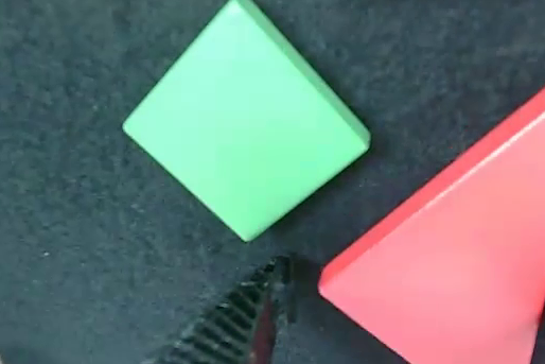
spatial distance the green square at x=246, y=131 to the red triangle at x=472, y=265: 5.7 cm.
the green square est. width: 3.6 cm.
